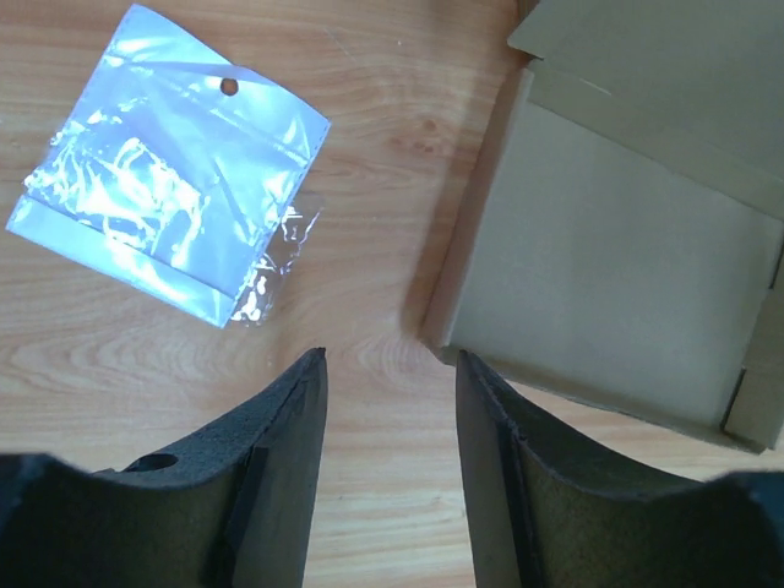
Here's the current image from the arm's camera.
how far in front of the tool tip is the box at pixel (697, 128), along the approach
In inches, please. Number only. 5.5
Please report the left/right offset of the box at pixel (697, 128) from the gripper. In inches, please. right 5.7
